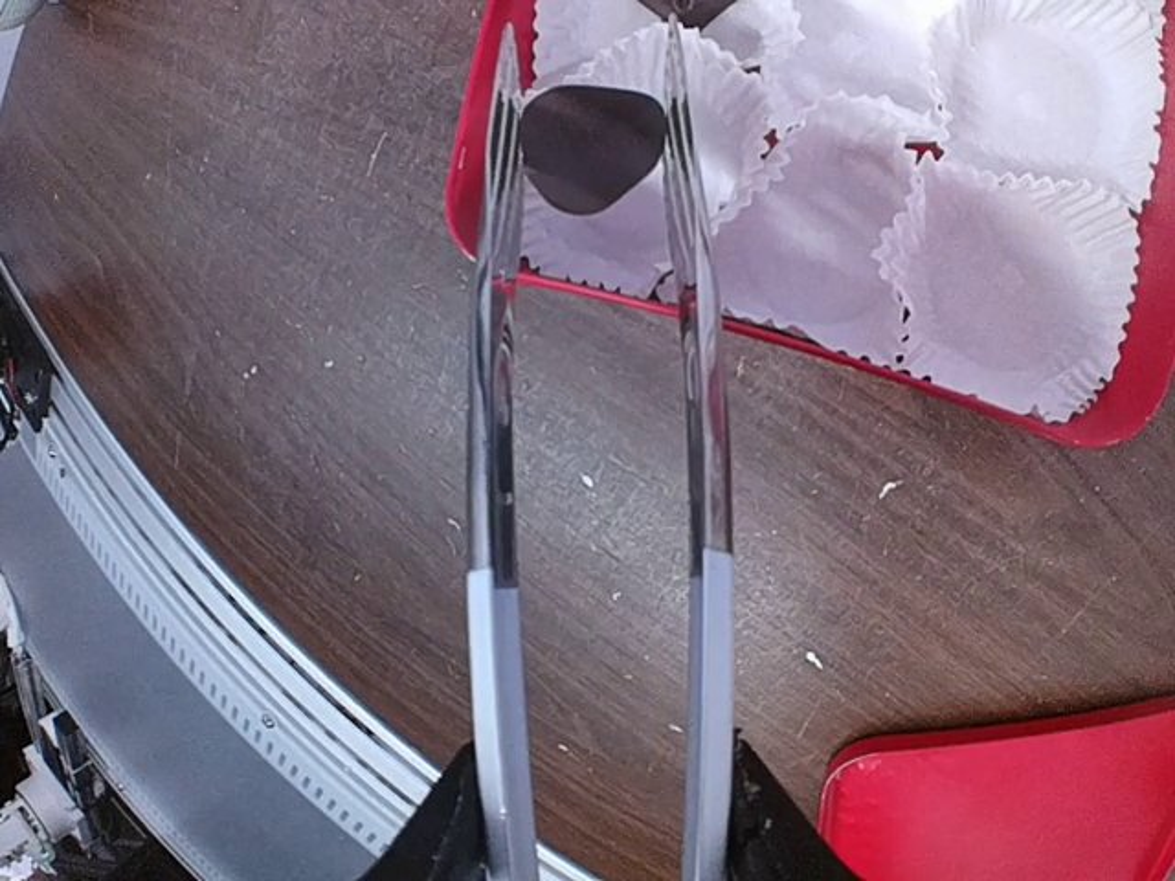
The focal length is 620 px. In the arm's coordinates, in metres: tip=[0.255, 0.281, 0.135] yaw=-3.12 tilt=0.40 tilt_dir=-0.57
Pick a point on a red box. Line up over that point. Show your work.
Red box: pixel (1102, 423)
Where the gripper would land: (606, 769)
Gap right in the image: about 0.104 m
Gap up in the image: about 0.049 m
Image right, in the arm's axes = (cos(yaw), sin(yaw)) = (cos(-3.12), sin(-3.12)) = (-1.000, -0.022)
Image up, in the arm's axes = (-sin(yaw), cos(yaw)) = (0.022, -1.000)
Move = gap right * image right + gap up * image up = 0.104 * (-1.000, -0.022) + 0.049 * (0.022, -1.000) = (-0.103, -0.051) m
New position = tip + move = (0.255, 0.281) + (-0.103, -0.051) = (0.152, 0.230) m
Length of the move = sqrt((-0.103)^2 + (-0.051)^2) = 0.115 m
Lined up to begin with (within 0.02 m)? 0.115 >= 0.02, so no
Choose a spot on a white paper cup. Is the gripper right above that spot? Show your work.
White paper cup: pixel (716, 111)
Where the gripper would land: (606, 769)
Gap right in the image: about 0.003 m
Gap up in the image: about 0.129 m
Image right, in the arm's axes = (cos(yaw), sin(yaw)) = (cos(-3.12), sin(-3.12)) = (-1.000, -0.022)
Image up, in the arm's axes = (-sin(yaw), cos(yaw)) = (0.022, -1.000)
Move = gap right * image right + gap up * image up = 0.003 * (-1.000, -0.022) + 0.129 * (0.022, -1.000) = (0.000, -0.129) m
New position = tip + move = (0.255, 0.281) + (0.000, -0.129) = (0.255, 0.152) m
Length of the move = sqrt(0.000^2 + (-0.129)^2) = 0.129 m
Lined up (within 0.02 m)? 0.129 >= 0.02, so no
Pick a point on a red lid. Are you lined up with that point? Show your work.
Red lid: pixel (1027, 808)
Where the gripper would land: (606, 769)
Gap right in the image: about 0.142 m
Gap up in the image: about -0.124 m
Image right, in the arm's axes = (cos(yaw), sin(yaw)) = (cos(-3.12), sin(-3.12)) = (-1.000, -0.022)
Image up, in the arm's axes = (-sin(yaw), cos(yaw)) = (0.022, -1.000)
Move = gap right * image right + gap up * image up = 0.142 * (-1.000, -0.022) + (-0.124) * (0.022, -1.000) = (-0.145, 0.121) m
New position = tip + move = (0.255, 0.281) + (-0.145, 0.121) = (0.110, 0.402) m
Length of the move = sqrt((-0.145)^2 + 0.121^2) = 0.189 m
Lined up (within 0.02 m)? 0.189 >= 0.02, so no
